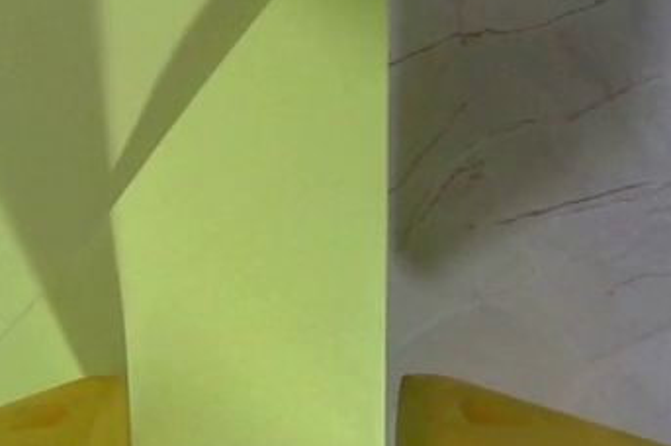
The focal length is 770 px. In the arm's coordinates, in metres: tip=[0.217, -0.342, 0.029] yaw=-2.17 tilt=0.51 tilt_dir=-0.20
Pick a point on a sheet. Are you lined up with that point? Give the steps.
Sheet: at (247, 302)
Going straight down, the gripper lands at: (271, 400)
Offset right in the image ≈ -0.003 m
Offset up in the image ≈ 0.014 m
Image right, in the arm's axes = (cos(yaw), sin(yaw)) = (cos(-2.17), sin(-2.17)) = (-0.564, -0.826)
Image up, in the arm's axes = (-sin(yaw), cos(yaw)) = (0.826, -0.564)
Move = offset right × image right + offset up × image up = -0.003 × (-0.564, -0.826) + 0.014 × (0.826, -0.564) = (0.013, -0.005) m
New position = tip + move = (0.217, -0.342) + (0.013, -0.005) = (0.230, -0.347) m
Distance to move = √(0.013² + (-0.005)²) = 0.014 m
Lined up (within 0.02 m)? 0.014 < 0.02, so yes
